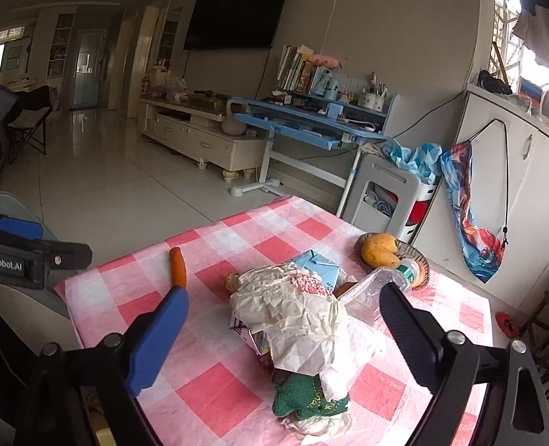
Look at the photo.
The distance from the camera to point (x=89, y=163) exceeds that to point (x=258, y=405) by 136.2 cm.
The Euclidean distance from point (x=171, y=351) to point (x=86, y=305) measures 10.9 cm.
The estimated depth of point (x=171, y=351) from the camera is 19.9 cm.
